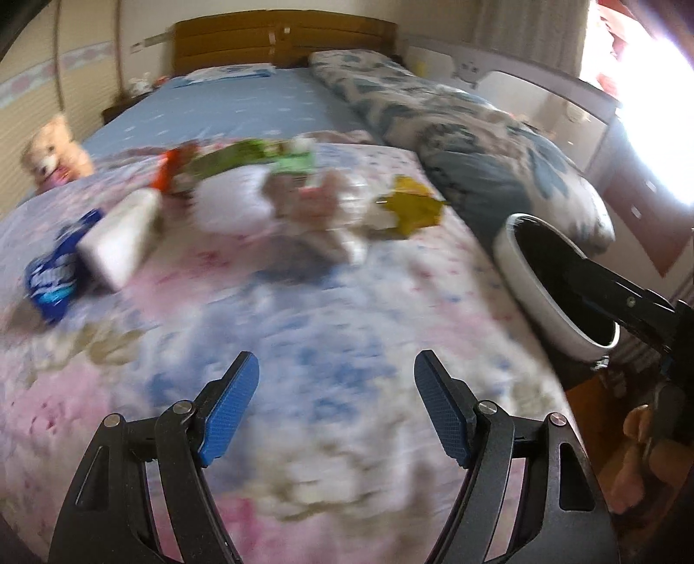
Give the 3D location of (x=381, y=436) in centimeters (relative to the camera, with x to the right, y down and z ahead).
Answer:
(2.6, 8.2, 12.6)

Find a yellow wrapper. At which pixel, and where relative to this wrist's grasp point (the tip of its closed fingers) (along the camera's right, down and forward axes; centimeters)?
[410,208], offset (6.4, -9.8, 7.8)

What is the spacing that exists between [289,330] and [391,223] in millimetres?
111

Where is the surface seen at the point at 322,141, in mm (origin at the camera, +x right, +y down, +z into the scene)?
(-21, -264, 443)

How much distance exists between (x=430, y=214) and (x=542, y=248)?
224mm

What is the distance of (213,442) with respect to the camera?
6.4 cm

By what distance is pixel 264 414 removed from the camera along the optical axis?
0.420ft

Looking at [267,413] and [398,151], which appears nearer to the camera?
[267,413]

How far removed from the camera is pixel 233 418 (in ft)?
0.268

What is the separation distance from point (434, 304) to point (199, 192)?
19.6cm

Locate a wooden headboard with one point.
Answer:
(282, 39)

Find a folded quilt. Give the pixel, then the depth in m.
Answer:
[456, 129], 0.394 m

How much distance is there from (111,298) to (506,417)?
0.822 feet

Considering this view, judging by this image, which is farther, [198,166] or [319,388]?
[198,166]

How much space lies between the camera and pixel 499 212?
13.73 inches

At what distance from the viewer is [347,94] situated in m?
0.859

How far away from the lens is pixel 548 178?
1.145 feet

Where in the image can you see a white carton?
(119, 236)

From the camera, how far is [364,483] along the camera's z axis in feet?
0.356

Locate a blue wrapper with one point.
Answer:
(50, 273)

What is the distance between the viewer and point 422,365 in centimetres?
10.3

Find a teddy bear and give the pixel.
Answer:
[50,152]

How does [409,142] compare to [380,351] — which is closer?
[380,351]
